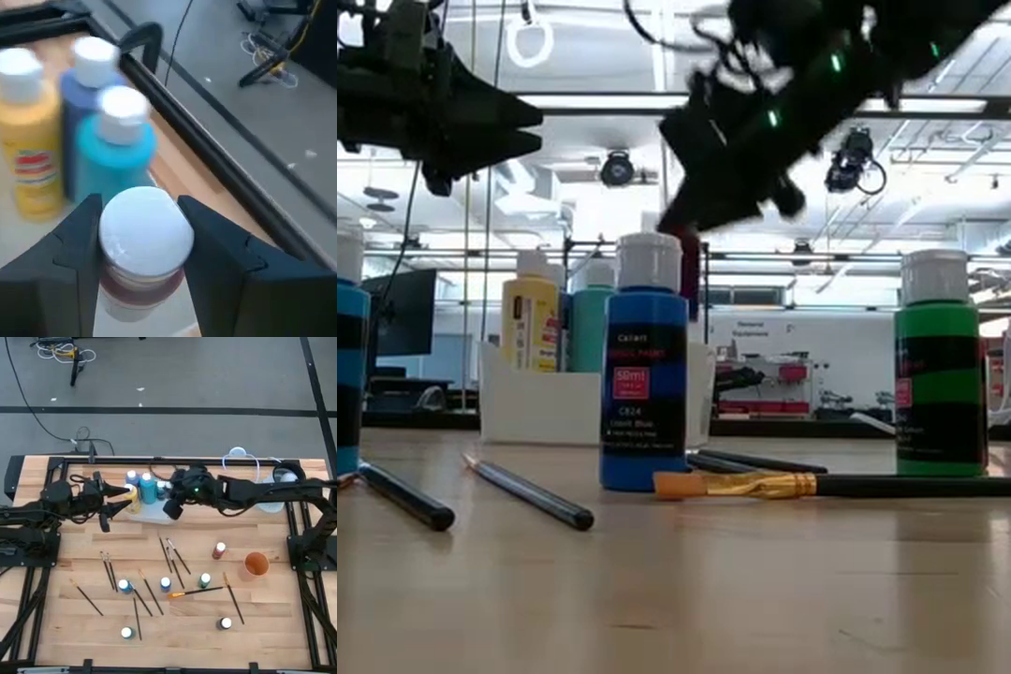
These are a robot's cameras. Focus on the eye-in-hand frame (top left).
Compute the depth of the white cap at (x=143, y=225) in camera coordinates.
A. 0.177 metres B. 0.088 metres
B.
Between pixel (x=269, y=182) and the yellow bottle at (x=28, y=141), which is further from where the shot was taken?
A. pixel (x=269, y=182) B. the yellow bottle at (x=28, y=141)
A.
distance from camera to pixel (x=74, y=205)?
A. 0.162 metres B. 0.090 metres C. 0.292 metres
C.
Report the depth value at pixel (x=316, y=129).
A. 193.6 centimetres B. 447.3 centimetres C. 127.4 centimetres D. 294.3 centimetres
A.
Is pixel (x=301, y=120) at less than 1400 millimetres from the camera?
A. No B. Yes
A.
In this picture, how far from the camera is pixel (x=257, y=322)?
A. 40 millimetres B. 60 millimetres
B.
